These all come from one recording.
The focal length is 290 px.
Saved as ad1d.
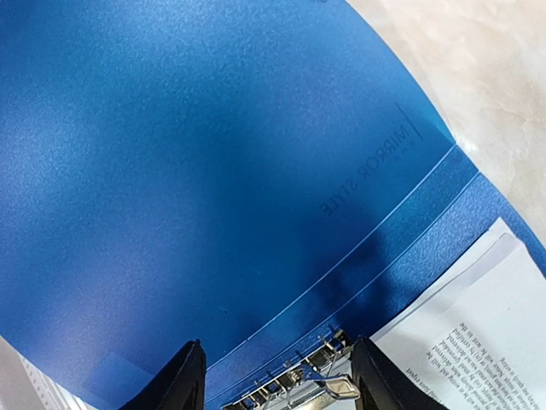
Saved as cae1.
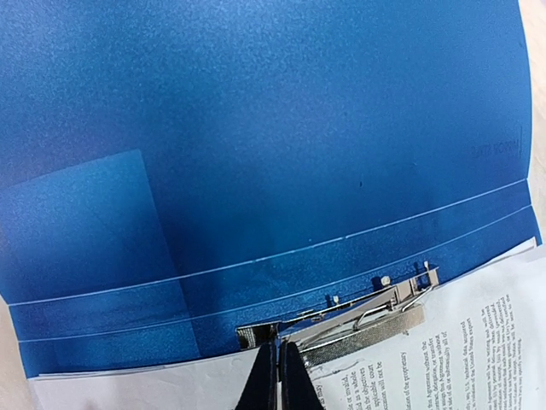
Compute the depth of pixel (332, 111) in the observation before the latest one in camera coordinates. 10.7 cm
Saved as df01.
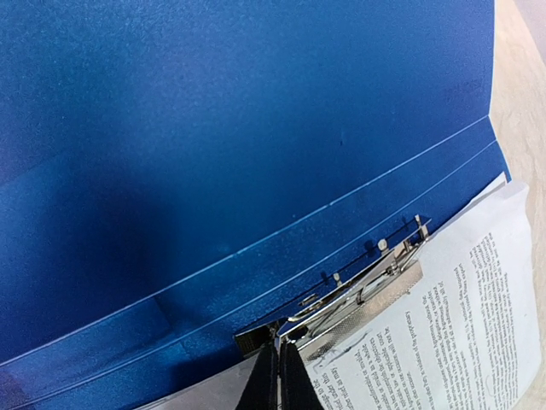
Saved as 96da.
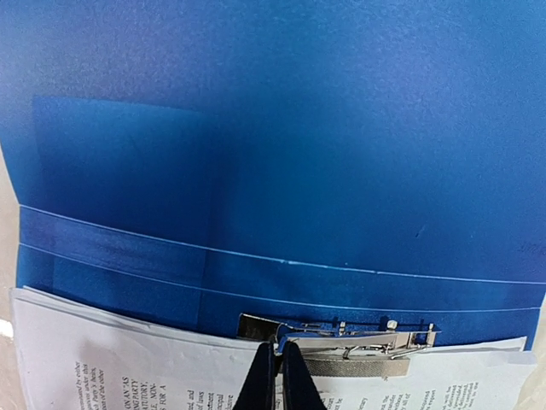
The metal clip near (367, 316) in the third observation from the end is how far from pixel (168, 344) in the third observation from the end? 8.4 cm
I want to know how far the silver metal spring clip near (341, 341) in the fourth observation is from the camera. 11.0 cm
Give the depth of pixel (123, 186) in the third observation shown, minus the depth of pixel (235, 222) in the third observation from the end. -4.0 cm
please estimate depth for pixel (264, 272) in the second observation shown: 11.4 cm
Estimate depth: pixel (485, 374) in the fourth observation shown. 12.3 cm
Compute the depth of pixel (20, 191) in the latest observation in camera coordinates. 9.5 cm
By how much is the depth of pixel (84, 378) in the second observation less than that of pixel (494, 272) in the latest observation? 2.8 cm
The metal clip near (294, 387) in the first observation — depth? 13.7 cm
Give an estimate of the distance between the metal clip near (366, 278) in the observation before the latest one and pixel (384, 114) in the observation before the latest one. 6.6 cm
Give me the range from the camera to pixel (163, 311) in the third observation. 8.7 cm
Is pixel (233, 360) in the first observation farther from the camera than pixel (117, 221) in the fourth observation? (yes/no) yes
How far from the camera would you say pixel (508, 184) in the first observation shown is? 11.2 cm
